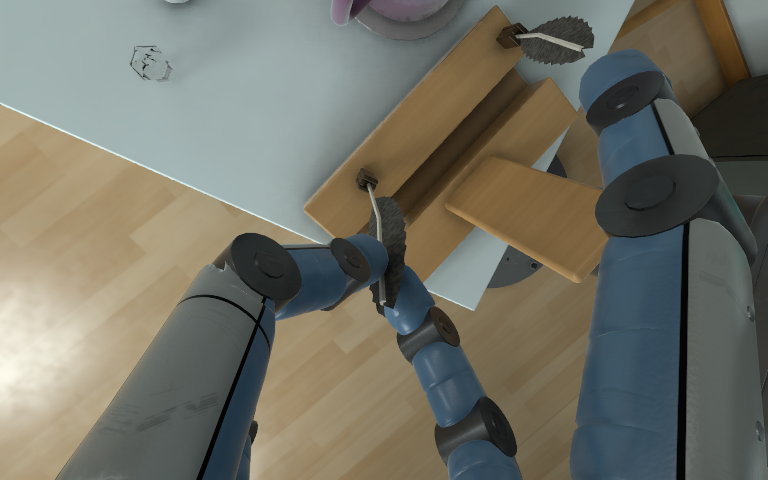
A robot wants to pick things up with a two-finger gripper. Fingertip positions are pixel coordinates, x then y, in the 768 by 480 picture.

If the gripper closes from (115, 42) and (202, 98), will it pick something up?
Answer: Yes

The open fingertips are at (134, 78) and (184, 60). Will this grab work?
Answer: Yes

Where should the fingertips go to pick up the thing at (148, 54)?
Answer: [[141, 98], [178, 41]]

